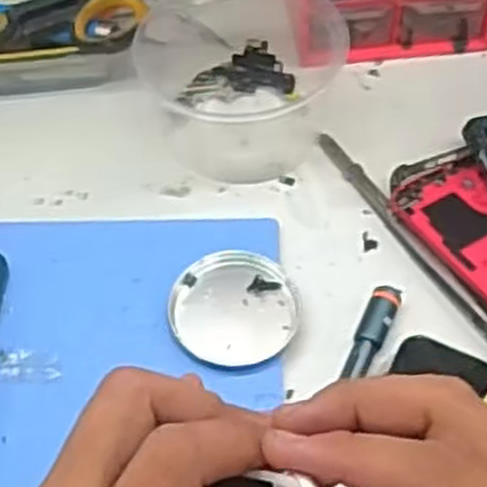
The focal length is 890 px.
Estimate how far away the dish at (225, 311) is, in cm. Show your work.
Edge pixels: (167, 310), (299, 310)
Physical size ≈ 6.6 cm
Size in pixels = 299 - 167 = 132 px
Distance = focal length * physical size / size in pixels = 890 * 6.6 / 132 = 44.5 cm
